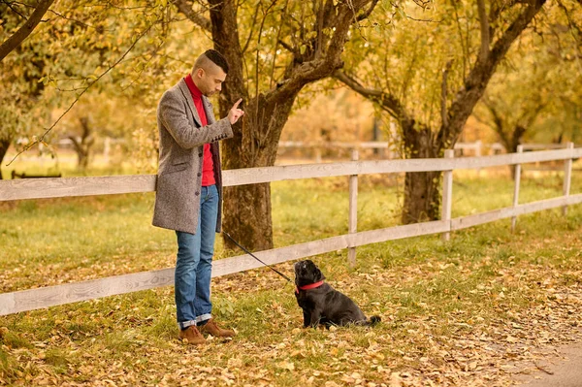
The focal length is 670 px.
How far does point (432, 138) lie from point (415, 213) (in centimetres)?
128

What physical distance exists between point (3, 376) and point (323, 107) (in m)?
22.2

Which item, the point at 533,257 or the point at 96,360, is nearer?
the point at 96,360

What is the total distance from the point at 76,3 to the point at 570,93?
16253 millimetres

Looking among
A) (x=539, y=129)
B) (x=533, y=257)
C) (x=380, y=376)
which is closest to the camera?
(x=380, y=376)

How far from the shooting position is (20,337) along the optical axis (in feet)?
17.1

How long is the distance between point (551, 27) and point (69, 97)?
9.61 meters

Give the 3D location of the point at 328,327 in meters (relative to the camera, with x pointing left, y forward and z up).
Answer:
(-0.31, 5.52, -1.11)

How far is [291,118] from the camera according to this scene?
2381 cm

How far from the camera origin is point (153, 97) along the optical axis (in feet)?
38.7

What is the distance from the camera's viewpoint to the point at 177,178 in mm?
5047

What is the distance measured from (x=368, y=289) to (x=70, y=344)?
3.13 metres

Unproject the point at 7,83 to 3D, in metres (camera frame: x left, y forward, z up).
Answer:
(6.20, 14.53, 2.39)

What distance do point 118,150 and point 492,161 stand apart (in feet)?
47.9

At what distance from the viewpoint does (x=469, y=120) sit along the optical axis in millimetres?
30156

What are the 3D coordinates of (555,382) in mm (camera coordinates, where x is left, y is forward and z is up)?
(-1798, 4523, -1287)

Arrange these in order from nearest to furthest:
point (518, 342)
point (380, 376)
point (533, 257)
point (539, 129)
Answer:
point (380, 376) < point (518, 342) < point (533, 257) < point (539, 129)

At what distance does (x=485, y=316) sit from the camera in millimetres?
6051

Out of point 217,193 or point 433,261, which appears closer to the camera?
point 217,193

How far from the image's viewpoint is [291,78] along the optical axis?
737cm

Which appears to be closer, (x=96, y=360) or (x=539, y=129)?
(x=96, y=360)

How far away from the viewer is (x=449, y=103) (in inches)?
445

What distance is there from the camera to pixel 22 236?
1091cm
